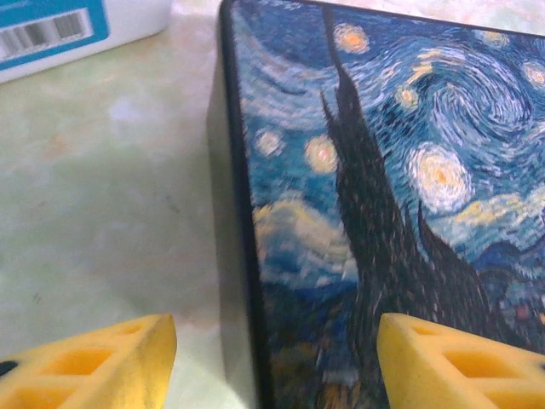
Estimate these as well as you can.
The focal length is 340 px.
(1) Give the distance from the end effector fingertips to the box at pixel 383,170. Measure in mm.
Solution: 72 millimeters.
